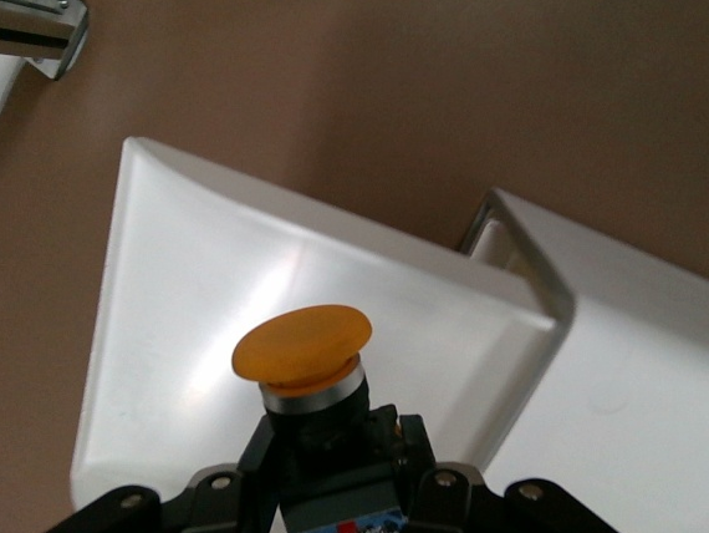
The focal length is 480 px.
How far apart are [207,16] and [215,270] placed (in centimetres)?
27.8

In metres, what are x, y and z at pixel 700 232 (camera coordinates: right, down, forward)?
(0.325, -0.032, 0.435)

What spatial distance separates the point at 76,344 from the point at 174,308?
0.35 meters

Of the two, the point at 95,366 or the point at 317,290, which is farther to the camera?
the point at 95,366

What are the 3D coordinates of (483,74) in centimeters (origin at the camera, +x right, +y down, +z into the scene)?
(11.4, -17.0, 41.8)

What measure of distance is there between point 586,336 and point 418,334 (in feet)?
0.35

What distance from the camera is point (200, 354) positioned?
31.0 cm

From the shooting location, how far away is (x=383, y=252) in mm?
215

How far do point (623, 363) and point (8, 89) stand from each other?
1.935 feet

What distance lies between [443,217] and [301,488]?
0.37 m

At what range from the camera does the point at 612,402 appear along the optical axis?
19.4 cm

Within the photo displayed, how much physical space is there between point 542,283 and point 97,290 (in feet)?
1.61

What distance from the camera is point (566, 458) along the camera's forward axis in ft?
0.68

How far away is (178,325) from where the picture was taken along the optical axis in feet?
1.00

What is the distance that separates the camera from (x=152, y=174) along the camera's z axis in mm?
273

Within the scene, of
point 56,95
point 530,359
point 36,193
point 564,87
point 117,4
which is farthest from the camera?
point 36,193

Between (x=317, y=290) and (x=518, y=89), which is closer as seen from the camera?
(x=317, y=290)

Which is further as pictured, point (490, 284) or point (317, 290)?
point (317, 290)

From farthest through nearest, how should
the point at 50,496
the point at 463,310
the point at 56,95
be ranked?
the point at 50,496 → the point at 56,95 → the point at 463,310

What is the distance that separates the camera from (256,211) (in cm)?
21.2

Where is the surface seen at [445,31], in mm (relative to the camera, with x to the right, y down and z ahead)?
(79, -204, 411)

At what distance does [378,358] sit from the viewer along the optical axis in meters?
0.29

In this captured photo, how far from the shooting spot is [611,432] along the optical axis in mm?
199
